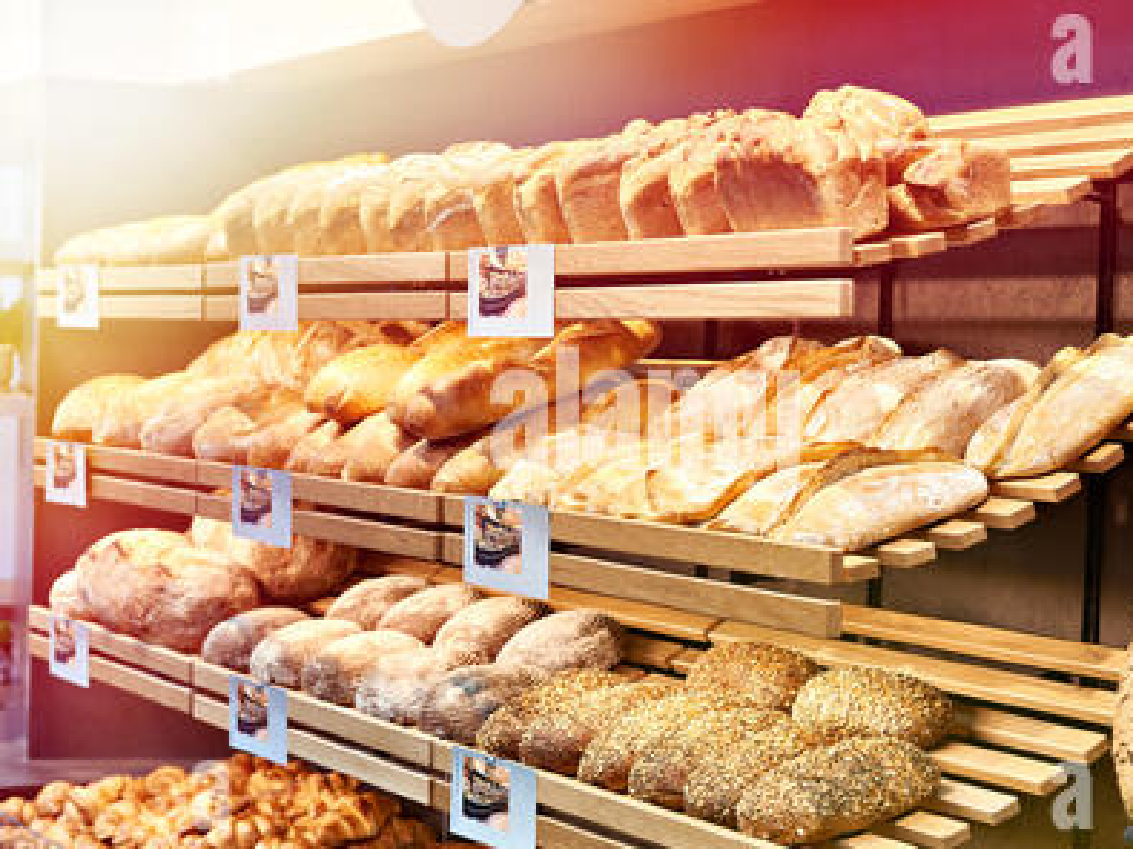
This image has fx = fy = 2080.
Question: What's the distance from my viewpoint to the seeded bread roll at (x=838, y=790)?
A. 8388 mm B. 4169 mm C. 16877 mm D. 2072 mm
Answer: D.

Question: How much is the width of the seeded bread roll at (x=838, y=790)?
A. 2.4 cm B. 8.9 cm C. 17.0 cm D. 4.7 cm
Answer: B.

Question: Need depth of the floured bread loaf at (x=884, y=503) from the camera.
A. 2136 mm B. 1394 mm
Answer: A.

